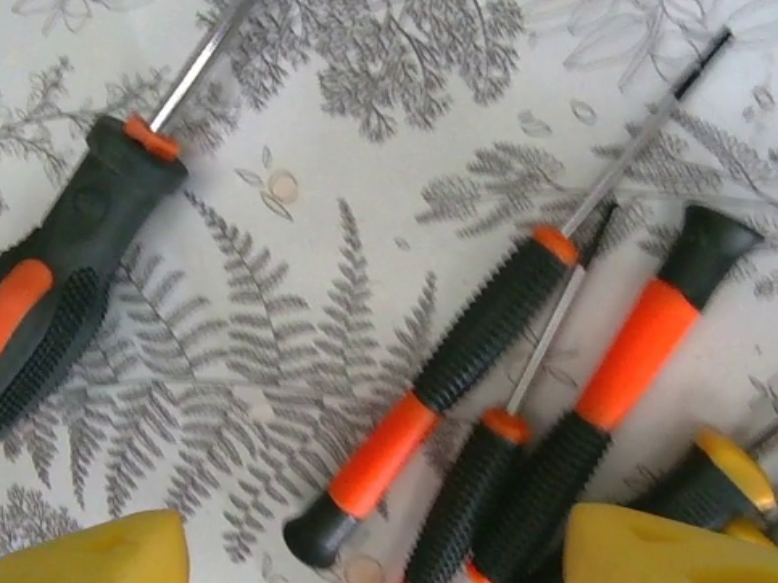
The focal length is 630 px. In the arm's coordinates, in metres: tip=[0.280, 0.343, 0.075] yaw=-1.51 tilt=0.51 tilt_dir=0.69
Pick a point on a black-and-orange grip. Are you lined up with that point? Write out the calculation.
Black-and-orange grip: at (492, 450)
Going straight down, the gripper lands at: (452, 444)
Error right in the picture: about 0.011 m
Error up in the picture: about 0.001 m
Picture right, in the arm's axes = (cos(yaw), sin(yaw)) = (cos(-1.51), sin(-1.51)) = (0.061, -0.998)
Picture up, in the arm's axes = (-sin(yaw), cos(yaw)) = (0.998, 0.061)
Move = error right * picture right + error up * picture up = 0.011 * (0.061, -0.998) + 0.001 * (0.998, 0.061) = (0.002, -0.011) m
New position = tip + move = (0.280, 0.343) + (0.002, -0.011) = (0.282, 0.332) m
Distance to move = sqrt(0.002^2 + (-0.011)^2) = 0.011 m
Lined up (within 0.02 m)? 0.011 < 0.02, so yes
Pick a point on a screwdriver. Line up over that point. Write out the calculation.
Screwdriver: at (500, 310)
Going straight down, the gripper lands at: (452, 444)
Error right in the picture: about 0.013 m
Error up in the picture: about 0.031 m
Picture right, in the arm's axes = (cos(yaw), sin(yaw)) = (cos(-1.51), sin(-1.51)) = (0.061, -0.998)
Picture up, in the arm's axes = (-sin(yaw), cos(yaw)) = (0.998, 0.061)
Move = error right * picture right + error up * picture up = 0.013 * (0.061, -0.998) + 0.031 * (0.998, 0.061) = (0.032, -0.011) m
New position = tip + move = (0.280, 0.343) + (0.032, -0.011) = (0.312, 0.332) m
Distance to move = sqrt(0.032^2 + (-0.011)^2) = 0.034 m
Lined up before moving (within 0.02 m)? 0.034 >= 0.02, so no
